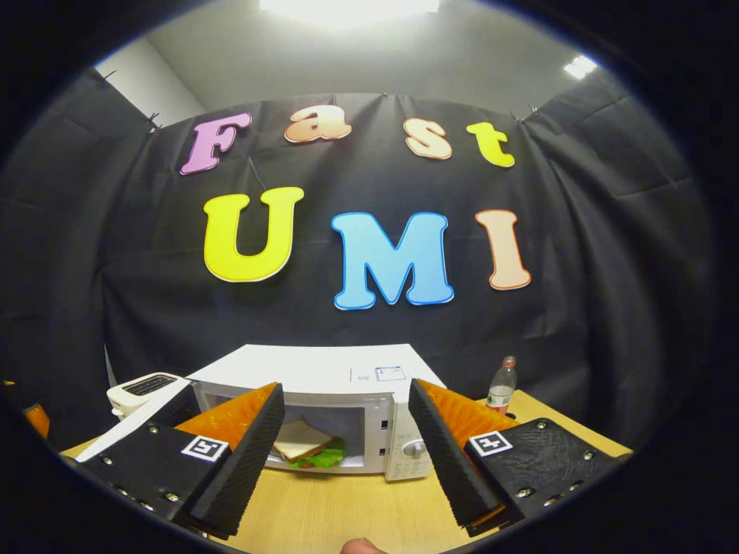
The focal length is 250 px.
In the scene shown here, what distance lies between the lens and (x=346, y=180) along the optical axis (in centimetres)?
69.1

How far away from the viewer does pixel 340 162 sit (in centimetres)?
69.8

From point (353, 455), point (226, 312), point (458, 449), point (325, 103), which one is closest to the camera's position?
point (458, 449)

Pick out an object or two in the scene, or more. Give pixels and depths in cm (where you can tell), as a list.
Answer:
- microwave oven [340, 408]
- bottle [502, 385]: 44.8 cm
- sandwich [308, 445]: 32.2 cm

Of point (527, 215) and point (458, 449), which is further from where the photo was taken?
point (527, 215)

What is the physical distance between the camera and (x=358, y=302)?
2.109ft

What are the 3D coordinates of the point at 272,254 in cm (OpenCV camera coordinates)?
(-25.8, -7.1, 62.3)

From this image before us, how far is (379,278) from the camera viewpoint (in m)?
0.66

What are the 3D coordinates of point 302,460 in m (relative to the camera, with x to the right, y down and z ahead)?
(-0.102, 0.351, 0.294)

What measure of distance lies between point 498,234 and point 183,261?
991 millimetres

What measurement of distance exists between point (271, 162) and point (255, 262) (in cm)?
38.5

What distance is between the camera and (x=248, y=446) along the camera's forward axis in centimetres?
6.6

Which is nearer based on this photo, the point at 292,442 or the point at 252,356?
the point at 292,442

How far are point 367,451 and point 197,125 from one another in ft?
4.22

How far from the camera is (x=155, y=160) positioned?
59.8 cm

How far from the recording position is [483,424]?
83mm

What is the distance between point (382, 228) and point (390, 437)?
57.4 cm

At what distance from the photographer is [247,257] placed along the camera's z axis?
61.3 centimetres
